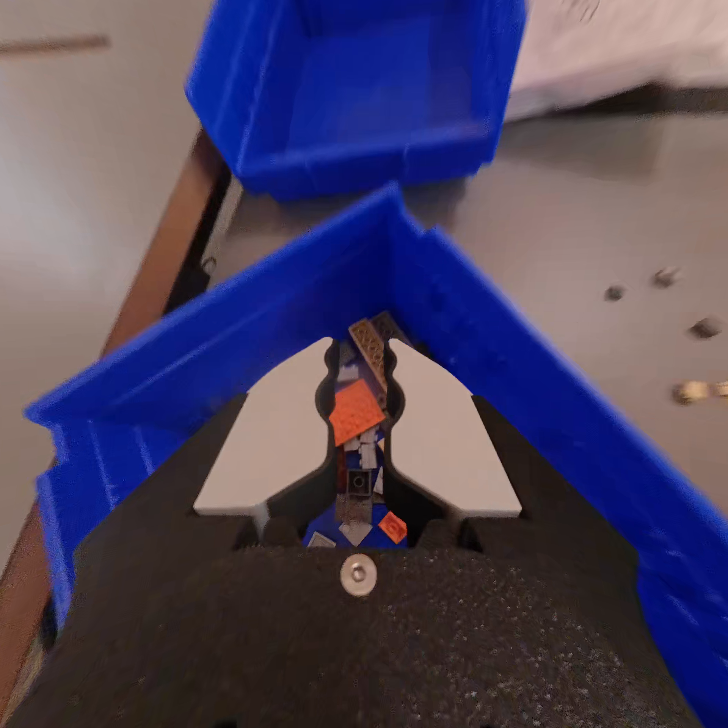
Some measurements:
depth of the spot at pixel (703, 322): 8.0 in
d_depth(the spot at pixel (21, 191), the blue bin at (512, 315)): 5.5 in
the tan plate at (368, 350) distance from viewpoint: 8.8 in
